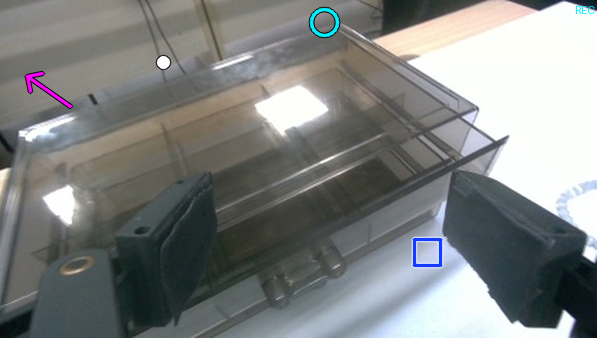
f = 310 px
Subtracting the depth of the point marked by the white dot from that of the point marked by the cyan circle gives 207mm.
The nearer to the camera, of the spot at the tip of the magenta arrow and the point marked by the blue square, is the point marked by the blue square.
